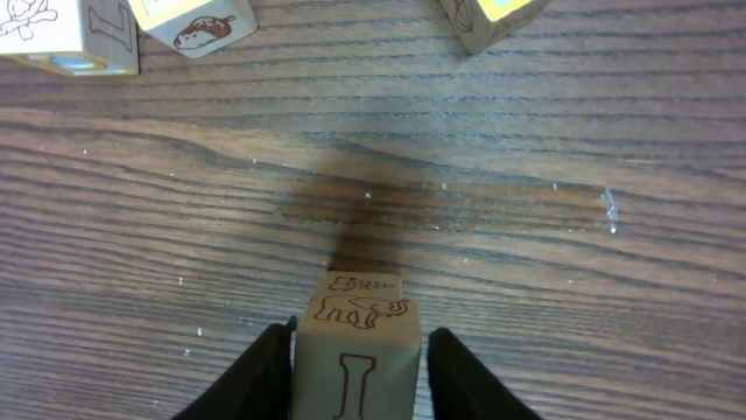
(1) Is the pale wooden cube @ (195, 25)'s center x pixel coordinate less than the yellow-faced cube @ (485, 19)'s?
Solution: yes
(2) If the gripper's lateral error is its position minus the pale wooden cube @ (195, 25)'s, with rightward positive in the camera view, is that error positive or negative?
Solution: positive
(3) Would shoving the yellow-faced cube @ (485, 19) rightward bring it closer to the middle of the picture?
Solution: no
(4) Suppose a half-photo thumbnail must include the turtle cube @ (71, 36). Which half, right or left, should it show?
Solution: left
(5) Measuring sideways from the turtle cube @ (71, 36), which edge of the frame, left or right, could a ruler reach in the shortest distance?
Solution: left
